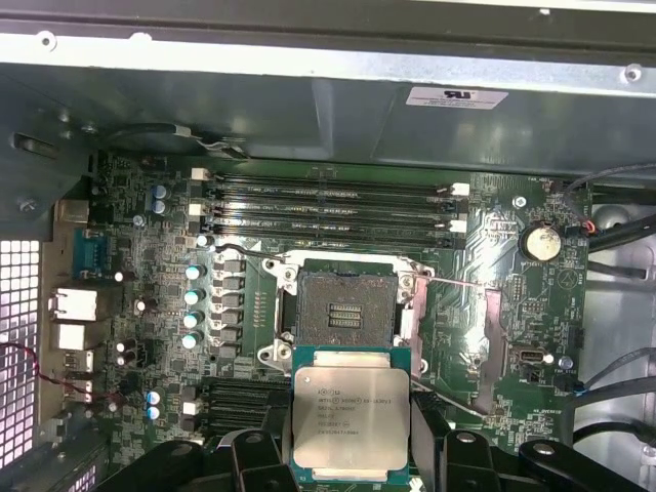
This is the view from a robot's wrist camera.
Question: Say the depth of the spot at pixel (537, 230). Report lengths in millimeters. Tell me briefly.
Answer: From the lens, the spot at pixel (537, 230) is about 237 mm away.

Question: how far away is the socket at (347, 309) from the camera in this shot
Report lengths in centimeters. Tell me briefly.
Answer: The estimated depth of the socket at (347, 309) from the camera is 24.3 cm.

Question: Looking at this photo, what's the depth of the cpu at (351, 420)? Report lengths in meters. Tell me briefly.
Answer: The cpu at (351, 420) is at a depth of 0.146 m.

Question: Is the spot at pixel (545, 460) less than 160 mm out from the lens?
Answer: Yes

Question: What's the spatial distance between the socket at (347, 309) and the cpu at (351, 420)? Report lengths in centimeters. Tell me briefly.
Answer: The socket at (347, 309) and the cpu at (351, 420) sit about 10.1 cm from each other.

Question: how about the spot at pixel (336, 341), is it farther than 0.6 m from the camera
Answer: No

